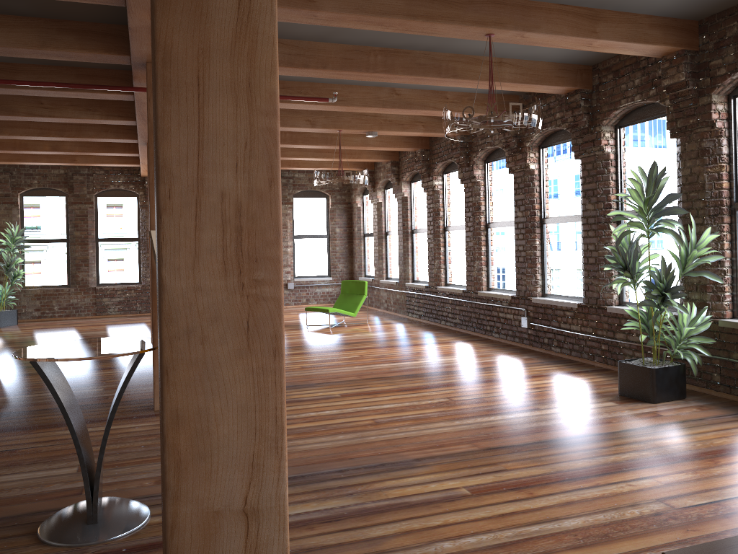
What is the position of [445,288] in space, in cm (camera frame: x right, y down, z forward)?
(130, 71, 1095)

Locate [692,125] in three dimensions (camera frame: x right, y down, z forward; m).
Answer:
(3.00, -1.14, 5.93)

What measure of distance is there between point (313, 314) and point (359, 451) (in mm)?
9259

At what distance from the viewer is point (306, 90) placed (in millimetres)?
7606

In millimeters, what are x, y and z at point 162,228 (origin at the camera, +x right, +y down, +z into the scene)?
(-476, -44, 1473)

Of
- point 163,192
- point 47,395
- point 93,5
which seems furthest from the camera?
point 47,395

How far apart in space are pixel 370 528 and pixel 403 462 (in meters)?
0.98

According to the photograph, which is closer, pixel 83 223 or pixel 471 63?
pixel 471 63

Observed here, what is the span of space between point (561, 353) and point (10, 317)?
421 inches

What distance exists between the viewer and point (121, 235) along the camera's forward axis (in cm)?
1435

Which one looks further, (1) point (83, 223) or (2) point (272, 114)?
(1) point (83, 223)

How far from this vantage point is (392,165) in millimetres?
12700

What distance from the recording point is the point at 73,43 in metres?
5.44

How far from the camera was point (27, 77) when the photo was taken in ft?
21.8

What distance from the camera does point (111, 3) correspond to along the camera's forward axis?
441 centimetres

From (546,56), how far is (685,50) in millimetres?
1439

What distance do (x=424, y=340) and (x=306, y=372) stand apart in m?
2.77

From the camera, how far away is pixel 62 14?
528 centimetres

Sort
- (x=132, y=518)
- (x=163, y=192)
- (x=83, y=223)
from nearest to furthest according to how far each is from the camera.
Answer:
(x=163, y=192) → (x=132, y=518) → (x=83, y=223)

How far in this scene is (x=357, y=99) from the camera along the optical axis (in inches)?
308

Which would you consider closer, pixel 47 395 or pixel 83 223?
pixel 47 395

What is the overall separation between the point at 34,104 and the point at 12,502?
19.1 feet

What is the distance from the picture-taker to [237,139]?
1.53 meters
